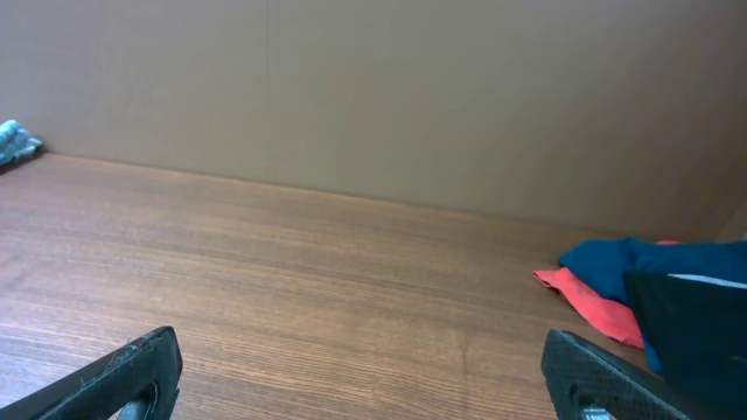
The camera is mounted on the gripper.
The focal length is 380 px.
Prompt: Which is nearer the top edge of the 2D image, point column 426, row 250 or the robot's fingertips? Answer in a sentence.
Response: Point column 426, row 250 is closer to the top edge than the robot's fingertips.

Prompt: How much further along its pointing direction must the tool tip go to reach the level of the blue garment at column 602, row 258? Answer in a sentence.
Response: For the fingertips to be even with the blue garment at column 602, row 258, the arm must advance 31.0 centimetres.

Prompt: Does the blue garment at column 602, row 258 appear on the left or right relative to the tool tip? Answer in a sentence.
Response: Relative to the end effector, the blue garment at column 602, row 258 falls on the right.

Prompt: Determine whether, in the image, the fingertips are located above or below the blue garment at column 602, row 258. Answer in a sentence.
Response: In the image, the fingertips are below the blue garment at column 602, row 258.

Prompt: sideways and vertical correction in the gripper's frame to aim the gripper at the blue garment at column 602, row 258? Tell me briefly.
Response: It's 27.3 centimetres to the right and 16.7 centimetres down.

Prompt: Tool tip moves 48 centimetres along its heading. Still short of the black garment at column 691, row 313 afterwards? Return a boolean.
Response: false

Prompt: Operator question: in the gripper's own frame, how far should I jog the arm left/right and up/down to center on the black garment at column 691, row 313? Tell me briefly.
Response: You'd move 29.6 centimetres to the right and 16.1 centimetres down.

